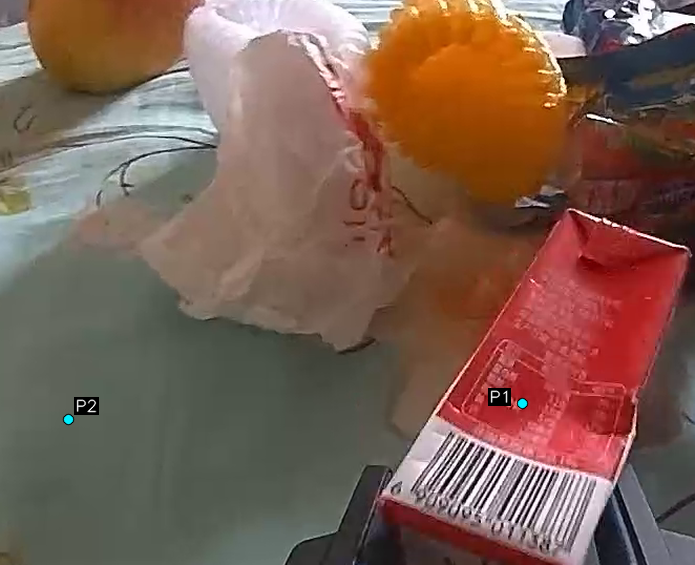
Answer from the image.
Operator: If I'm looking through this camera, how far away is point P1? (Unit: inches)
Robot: Relative to the camera, point P1 sits at a depth of 4.0 in.
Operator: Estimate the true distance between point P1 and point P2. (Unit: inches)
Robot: Straight-line distance, point P1 to point P2: 4.7 in.
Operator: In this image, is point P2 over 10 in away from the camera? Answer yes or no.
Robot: no
